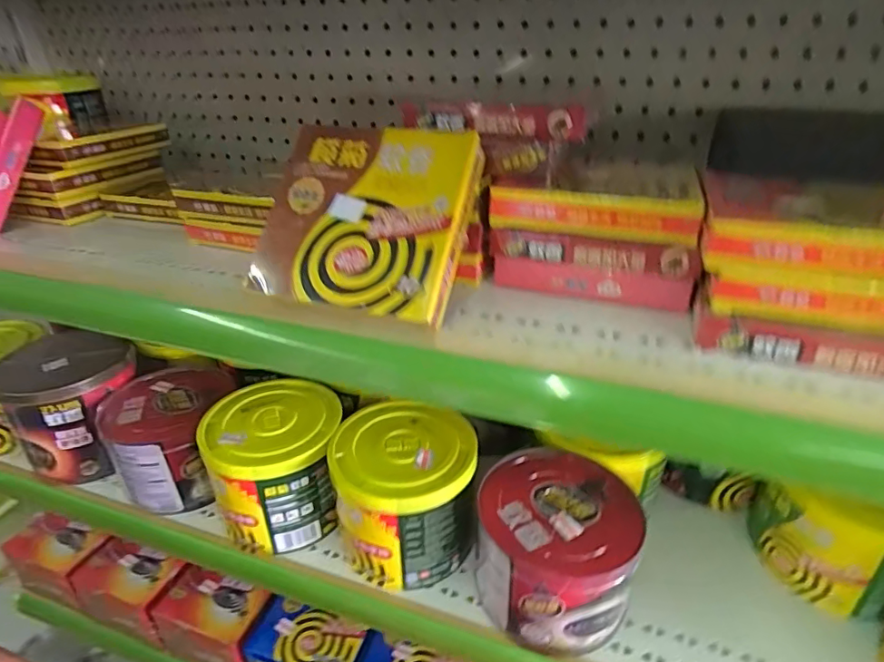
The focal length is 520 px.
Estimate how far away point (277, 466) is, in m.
0.48
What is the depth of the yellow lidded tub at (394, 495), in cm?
50.0
